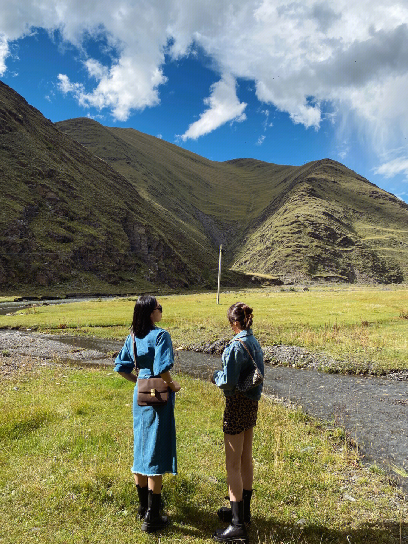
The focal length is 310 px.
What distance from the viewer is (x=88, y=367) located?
18109 mm

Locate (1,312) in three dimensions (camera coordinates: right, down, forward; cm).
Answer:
(-3098, 613, 4750)

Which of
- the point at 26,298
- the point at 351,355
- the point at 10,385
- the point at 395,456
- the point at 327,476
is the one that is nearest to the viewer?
the point at 327,476

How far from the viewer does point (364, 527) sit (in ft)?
17.2

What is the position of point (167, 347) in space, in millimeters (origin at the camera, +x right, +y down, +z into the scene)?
(-552, 1144, 4695)

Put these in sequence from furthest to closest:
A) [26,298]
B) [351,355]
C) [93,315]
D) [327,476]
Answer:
[26,298], [93,315], [351,355], [327,476]

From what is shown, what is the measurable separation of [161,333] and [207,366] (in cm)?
1633

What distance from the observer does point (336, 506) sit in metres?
5.84

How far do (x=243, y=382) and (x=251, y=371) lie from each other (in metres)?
0.21

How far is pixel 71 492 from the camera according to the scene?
5.30 m

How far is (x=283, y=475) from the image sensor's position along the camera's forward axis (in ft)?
21.6

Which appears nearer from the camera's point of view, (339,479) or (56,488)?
(56,488)

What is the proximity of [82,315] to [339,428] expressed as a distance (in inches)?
1437

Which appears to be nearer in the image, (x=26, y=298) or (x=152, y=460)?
(x=152, y=460)

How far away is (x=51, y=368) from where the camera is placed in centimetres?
1672

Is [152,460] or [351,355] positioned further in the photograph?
[351,355]

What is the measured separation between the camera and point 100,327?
3319 centimetres

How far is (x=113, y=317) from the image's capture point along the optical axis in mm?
37969

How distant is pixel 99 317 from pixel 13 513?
3519cm

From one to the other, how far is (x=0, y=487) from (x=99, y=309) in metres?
42.3

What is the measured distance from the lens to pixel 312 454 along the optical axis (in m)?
7.99

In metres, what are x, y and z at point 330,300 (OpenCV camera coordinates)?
(21.72, 4.93, 53.31)

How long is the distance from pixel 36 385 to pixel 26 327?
2468 cm
